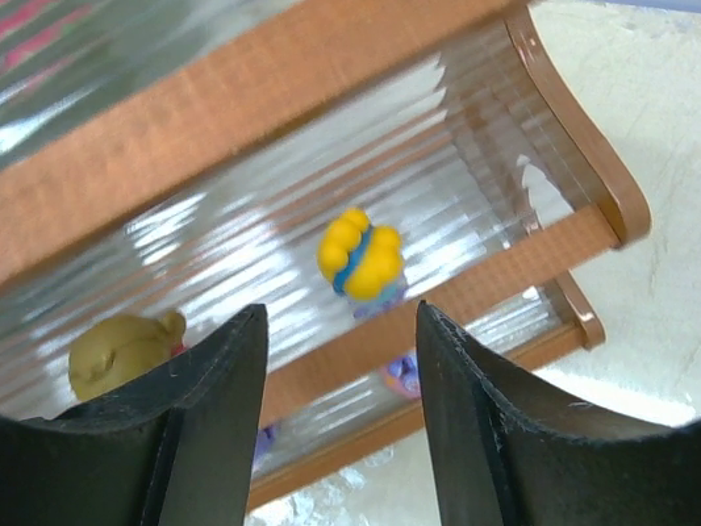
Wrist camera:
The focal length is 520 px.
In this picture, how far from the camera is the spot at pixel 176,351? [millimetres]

approx. 214 millimetres

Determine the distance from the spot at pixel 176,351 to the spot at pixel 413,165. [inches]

approx. 8.9 inches

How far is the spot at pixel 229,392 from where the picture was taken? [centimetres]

approx. 9.9 centimetres

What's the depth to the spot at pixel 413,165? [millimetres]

approx. 375 millimetres

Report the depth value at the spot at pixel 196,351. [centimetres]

approx. 10.4 centimetres

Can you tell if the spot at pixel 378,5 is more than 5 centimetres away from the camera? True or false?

true

